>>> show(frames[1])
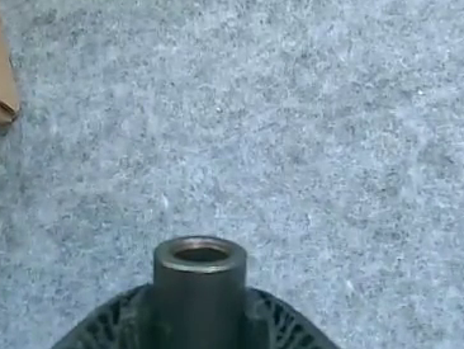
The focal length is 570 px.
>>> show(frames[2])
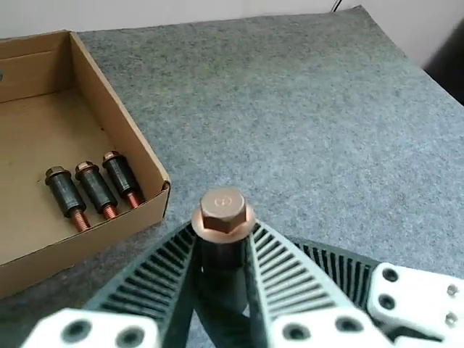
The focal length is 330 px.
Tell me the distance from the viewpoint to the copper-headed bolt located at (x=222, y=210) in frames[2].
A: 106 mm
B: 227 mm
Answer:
A
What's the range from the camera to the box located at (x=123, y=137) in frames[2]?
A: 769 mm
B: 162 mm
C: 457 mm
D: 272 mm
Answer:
D
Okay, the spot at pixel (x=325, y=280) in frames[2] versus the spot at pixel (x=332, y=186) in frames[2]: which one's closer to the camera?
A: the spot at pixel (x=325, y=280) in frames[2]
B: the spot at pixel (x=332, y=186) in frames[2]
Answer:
A
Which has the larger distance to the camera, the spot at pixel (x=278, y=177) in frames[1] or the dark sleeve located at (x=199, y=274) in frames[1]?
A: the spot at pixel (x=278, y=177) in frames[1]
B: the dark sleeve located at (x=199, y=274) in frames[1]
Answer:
A
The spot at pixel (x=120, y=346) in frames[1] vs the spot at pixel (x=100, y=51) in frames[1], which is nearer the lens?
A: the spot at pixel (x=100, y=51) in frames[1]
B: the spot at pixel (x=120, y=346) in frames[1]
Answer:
B
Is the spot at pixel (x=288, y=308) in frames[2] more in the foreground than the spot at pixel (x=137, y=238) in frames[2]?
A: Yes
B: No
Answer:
A
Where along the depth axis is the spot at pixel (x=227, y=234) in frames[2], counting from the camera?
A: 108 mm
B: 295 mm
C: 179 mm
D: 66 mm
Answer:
A
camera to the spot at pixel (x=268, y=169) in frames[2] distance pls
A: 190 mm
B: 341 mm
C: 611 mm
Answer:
B
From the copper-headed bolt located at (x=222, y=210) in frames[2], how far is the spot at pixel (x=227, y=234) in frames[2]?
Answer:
9 mm
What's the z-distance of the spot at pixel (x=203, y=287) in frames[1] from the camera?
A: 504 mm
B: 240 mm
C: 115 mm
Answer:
C
